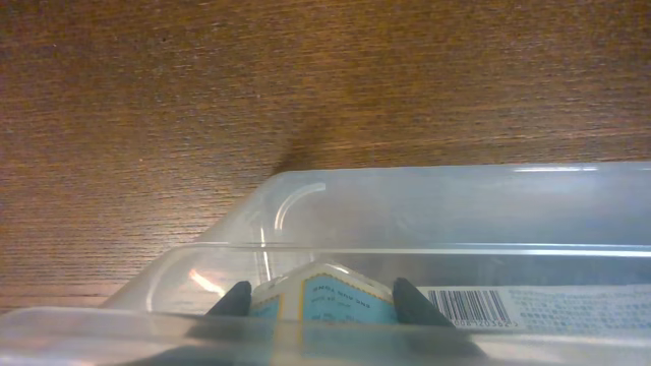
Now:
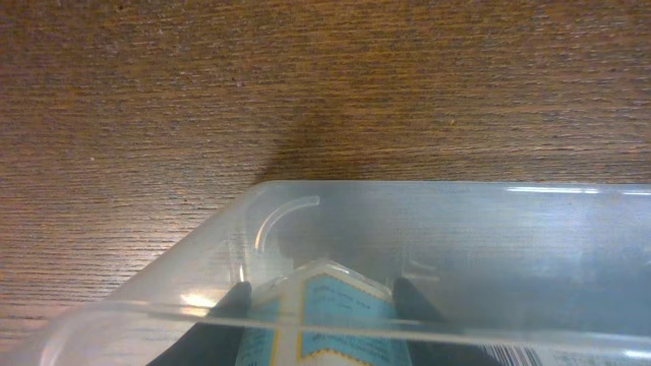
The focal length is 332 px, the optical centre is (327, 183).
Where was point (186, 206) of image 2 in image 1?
[217, 196]
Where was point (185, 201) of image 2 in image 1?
[216, 191]
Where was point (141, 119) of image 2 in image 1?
[181, 126]
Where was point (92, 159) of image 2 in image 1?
[140, 160]
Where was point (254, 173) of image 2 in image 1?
[272, 166]
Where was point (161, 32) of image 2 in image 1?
[196, 57]
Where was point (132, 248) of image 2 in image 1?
[173, 232]
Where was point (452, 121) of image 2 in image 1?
[428, 119]
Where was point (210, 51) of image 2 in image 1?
[235, 70]
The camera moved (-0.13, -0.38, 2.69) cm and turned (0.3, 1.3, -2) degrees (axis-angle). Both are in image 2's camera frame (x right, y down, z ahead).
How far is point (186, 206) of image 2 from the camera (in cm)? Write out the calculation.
Same point in image 1: (217, 196)
Lens distortion: small
Corrected for the turn = (217, 196) rotated by (-0.3, -1.3, 2) degrees = (208, 194)
Shift in x = 208 − 186 = 22 px
Pixels from centre = 208 − 327 = -119 px
Depth = (focal length × move right − pixels from centre × move ahead) ÷ shift = (332 × (-0.13) − (-119) × 2.69) ÷ 22 = (-43.16 − (-320.11)) ÷ 22 = 276.95 ÷ 22 = 12.6 cm
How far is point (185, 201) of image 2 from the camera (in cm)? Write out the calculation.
Same point in image 1: (216, 191)
Lens distortion: small
Corrected for the turn = (216, 191) rotated by (-0.3, -1.3, 2) degrees = (207, 189)
Shift in x = 207 − 185 = 22 px
Pixels from centre = 207 − 327 = -120 px
Depth = (focal length × move right − pixels from centre × move ahead) ÷ shift = (332 × (-0.13) − (-120) × 2.69) ÷ 22 = (-43.16 − (-322.8)) ÷ 22 = 279.64 ÷ 22 = 12.7 cm
